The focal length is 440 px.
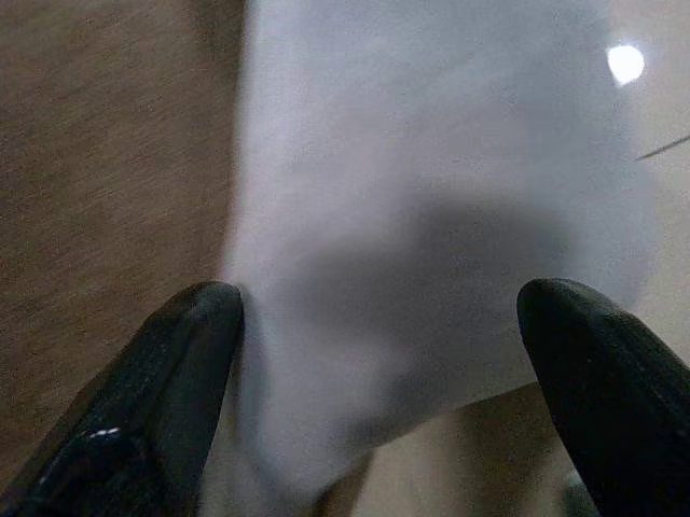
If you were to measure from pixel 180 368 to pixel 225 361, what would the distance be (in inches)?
1.00

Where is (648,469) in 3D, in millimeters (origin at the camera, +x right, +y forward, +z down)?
(42, 62, 30)

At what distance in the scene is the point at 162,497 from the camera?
6.5cm

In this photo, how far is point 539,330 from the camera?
95 mm

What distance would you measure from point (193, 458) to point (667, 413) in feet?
0.235

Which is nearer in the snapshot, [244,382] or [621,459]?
[621,459]

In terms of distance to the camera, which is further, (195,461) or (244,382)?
(244,382)

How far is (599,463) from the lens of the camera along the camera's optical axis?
0.235ft

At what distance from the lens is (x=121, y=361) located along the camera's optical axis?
0.070m

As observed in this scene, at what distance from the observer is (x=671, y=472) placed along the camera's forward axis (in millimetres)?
76

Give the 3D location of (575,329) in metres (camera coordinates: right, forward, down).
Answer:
(0.042, 0.081, 0.013)

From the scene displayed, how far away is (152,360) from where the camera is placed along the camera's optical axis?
0.067m

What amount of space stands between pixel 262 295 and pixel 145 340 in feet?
0.116

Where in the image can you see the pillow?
(431, 206)

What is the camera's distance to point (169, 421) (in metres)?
0.063

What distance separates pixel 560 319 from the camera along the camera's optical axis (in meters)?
0.087
